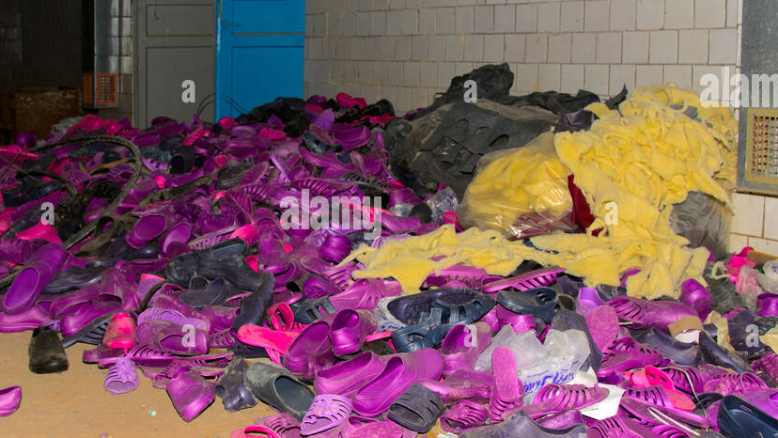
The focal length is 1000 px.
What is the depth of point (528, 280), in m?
3.79
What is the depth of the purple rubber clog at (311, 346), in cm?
336.7
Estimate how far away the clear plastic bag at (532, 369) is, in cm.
316.4
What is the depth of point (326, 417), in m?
2.94
